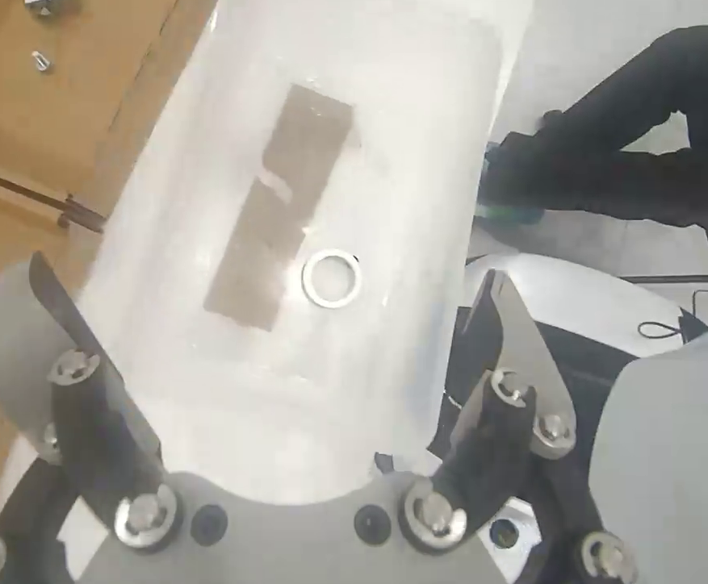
Give the 3D distance separating the spot at (x=301, y=146) and the brown card strip @ (x=290, y=204). No need to be exact.
Around 6 centimetres, point to point.
Camera-to-spot at (x=488, y=460) range? No need to be exact.
7 centimetres.
How far into the scene is the brown card strip @ (x=290, y=204), counting from the camera? No need to be exact.
Approximately 33 centimetres.
For this image, determine the depth of the spot at (x=333, y=229). No need to be exact.
The camera is 34 centimetres from the spot at (x=333, y=229).
Is the spot at (x=366, y=292) less than 20 centimetres from the camera? (Y/N)
N
The spot at (x=437, y=19) is how far from the camera? No need to be exact.
About 37 centimetres from the camera.
Is it the spot at (x=29, y=173) or the spot at (x=299, y=533) that's closer to the camera?
the spot at (x=299, y=533)
